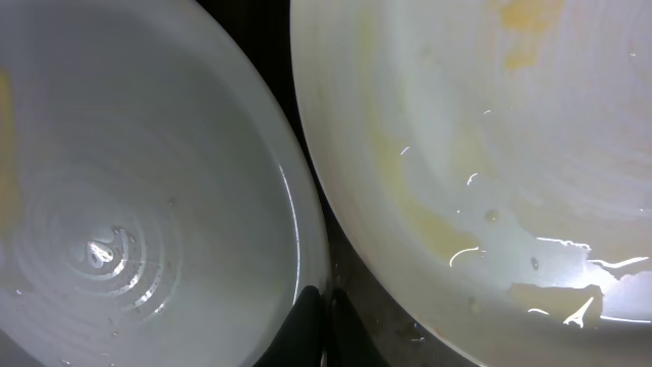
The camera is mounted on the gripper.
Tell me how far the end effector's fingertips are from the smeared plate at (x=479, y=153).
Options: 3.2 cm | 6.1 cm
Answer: 6.1 cm
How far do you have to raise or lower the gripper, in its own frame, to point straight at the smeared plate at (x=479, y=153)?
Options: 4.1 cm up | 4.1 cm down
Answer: 4.1 cm up
